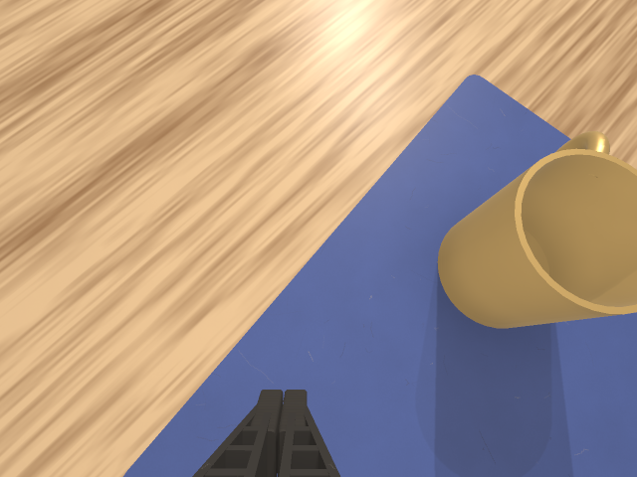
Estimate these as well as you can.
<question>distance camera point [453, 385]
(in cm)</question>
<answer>roughly 23.2 cm</answer>
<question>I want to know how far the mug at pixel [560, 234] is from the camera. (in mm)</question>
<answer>roughly 238 mm</answer>
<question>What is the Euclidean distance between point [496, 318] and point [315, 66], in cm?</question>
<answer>roughly 21.7 cm</answer>
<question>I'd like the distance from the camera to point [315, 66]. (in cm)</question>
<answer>roughly 29.2 cm</answer>
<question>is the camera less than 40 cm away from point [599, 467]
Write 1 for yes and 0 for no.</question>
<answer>1</answer>
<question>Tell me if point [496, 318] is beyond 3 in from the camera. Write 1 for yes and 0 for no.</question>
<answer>1</answer>
